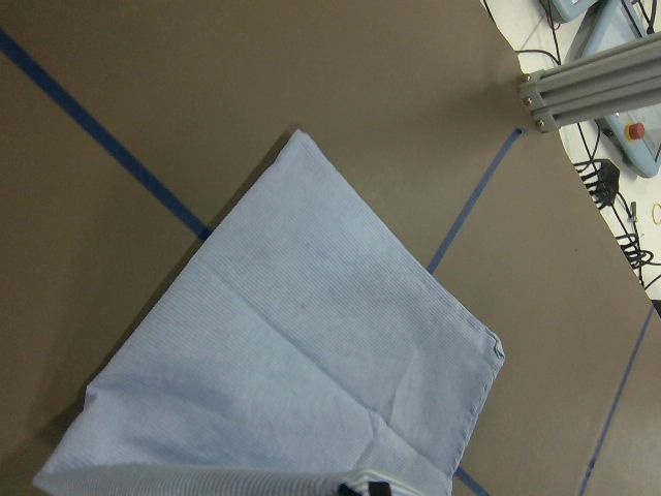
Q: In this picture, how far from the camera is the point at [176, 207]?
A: ~34.4 cm
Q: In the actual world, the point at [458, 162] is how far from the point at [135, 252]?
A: ~33.6 cm
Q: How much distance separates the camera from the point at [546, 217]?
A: ~59.7 cm
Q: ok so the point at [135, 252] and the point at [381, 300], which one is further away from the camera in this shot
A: the point at [381, 300]
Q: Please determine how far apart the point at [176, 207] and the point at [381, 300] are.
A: ~20.2 cm
